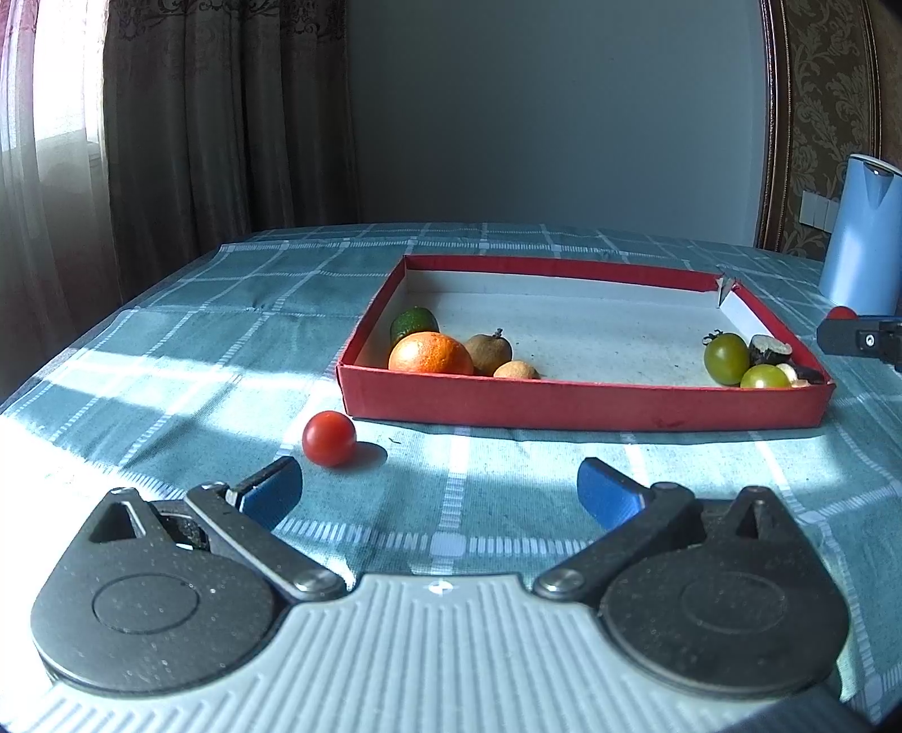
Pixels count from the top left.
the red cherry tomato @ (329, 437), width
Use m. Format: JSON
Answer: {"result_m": 0.026}
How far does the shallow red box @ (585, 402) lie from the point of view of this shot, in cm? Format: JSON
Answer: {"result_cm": 19.8}
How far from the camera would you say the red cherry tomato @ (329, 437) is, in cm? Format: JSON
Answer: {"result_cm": 18.7}
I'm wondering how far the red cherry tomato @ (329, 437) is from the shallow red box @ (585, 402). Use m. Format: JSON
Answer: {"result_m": 0.124}
